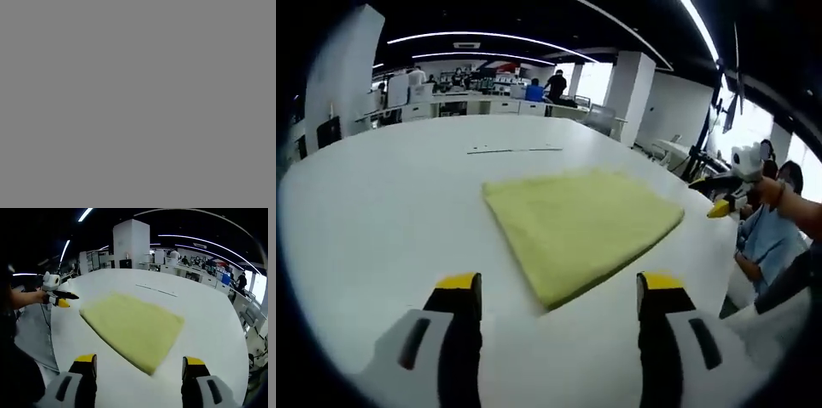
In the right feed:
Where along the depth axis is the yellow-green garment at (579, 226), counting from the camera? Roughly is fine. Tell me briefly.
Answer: From the lens, the yellow-green garment at (579, 226) is about 26 centimetres away.
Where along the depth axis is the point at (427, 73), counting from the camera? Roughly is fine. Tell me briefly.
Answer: From the lens, the point at (427, 73) is about 381 centimetres away.
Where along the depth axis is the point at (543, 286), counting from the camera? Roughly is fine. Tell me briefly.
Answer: From the lens, the point at (543, 286) is about 17 centimetres away.
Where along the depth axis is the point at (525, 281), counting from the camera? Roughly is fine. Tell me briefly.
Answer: From the lens, the point at (525, 281) is about 18 centimetres away.
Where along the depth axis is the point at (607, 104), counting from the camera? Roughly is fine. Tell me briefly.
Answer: From the lens, the point at (607, 104) is about 427 centimetres away.
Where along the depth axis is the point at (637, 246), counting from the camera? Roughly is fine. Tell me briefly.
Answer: From the lens, the point at (637, 246) is about 25 centimetres away.
